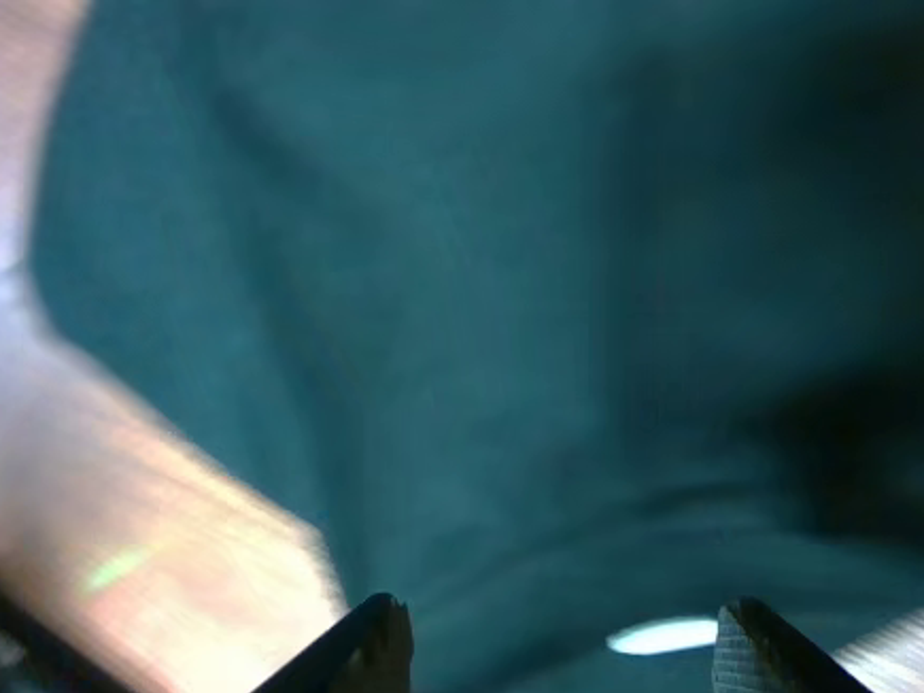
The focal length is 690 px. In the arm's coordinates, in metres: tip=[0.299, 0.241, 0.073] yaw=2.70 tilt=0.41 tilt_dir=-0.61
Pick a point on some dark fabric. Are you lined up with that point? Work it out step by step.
Dark fabric: pixel (678, 305)
Spot straight below the gripper: (697, 414)
Offset right in the image: about -0.007 m
Offset up in the image: about 0.027 m
Image right, in the arm's axes = (cos(yaw), sin(yaw)) = (cos(2.70), sin(2.70)) = (-0.904, 0.427)
Image up, in the arm's axes = (-sin(yaw), cos(yaw)) = (-0.427, -0.904)
Move = offset right * image right + offset up * image up = -0.007 * (-0.904, 0.427) + 0.027 * (-0.427, -0.904) = (-0.005, -0.027) m
New position = tip + move = (0.299, 0.241) + (-0.005, -0.027) = (0.294, 0.214) m
Length of the move = sqrt((-0.005)^2 + (-0.027)^2) = 0.027 m
Lined up (within 0.02 m)? 0.027 >= 0.02, so no
